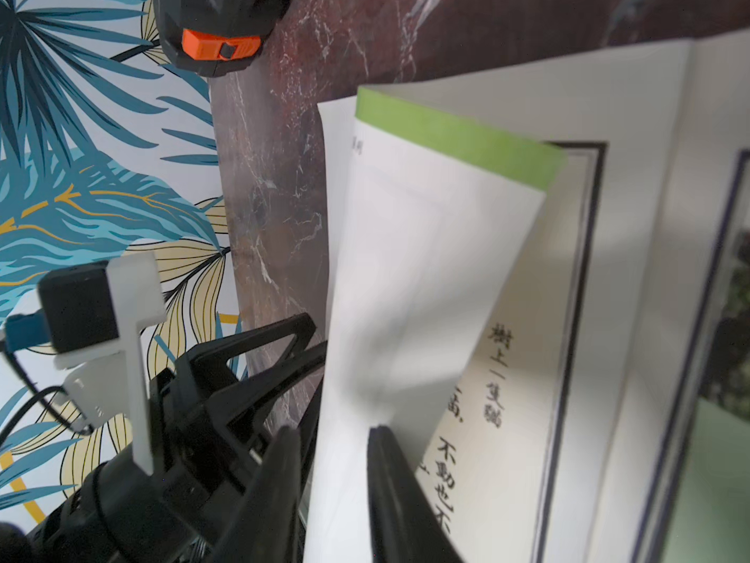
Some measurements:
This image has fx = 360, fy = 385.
lateral move to align with the page near (739, 343) (cm; count right as positive): 7.8
sensor-to-page near (739, 343) distance (cm): 6.8
Camera frame vertical offset sign from the gripper axis for the page near (739, 343): up
